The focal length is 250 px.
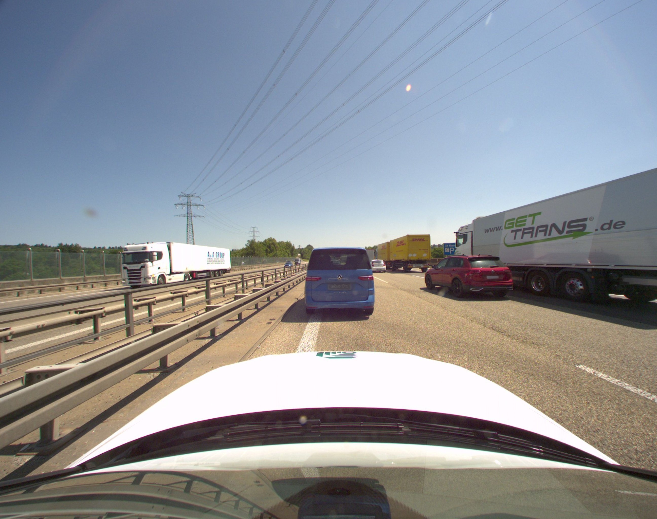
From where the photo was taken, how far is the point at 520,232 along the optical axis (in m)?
10.4

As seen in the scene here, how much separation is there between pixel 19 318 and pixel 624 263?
19188 millimetres

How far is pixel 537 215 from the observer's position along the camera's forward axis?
9.49 m

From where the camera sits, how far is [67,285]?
20720 mm

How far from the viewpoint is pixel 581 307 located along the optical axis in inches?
284

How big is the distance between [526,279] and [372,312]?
8004mm

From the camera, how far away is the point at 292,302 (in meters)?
8.32

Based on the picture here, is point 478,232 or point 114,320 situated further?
point 478,232

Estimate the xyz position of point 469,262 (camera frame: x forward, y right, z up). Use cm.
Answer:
(915, 509, -16)

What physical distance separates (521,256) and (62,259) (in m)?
33.6

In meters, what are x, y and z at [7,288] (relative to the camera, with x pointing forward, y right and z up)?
(17.77, -23.54, -2.15)

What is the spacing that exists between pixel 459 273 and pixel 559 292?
350 cm

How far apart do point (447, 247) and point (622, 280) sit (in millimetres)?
29607

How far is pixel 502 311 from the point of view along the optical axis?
6806 millimetres

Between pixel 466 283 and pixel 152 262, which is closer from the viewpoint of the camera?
pixel 466 283

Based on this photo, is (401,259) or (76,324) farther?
(401,259)

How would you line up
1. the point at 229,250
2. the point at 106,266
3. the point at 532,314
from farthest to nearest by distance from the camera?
the point at 229,250 → the point at 106,266 → the point at 532,314

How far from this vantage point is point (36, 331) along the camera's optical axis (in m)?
3.86

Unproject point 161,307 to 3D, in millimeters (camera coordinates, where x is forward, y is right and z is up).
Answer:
(8987, -6274, -1792)

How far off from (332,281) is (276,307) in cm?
227

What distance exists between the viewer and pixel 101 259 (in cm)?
2543

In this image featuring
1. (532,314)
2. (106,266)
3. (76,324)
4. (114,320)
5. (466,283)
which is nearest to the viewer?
(76,324)

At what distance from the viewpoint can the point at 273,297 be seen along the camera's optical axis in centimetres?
938
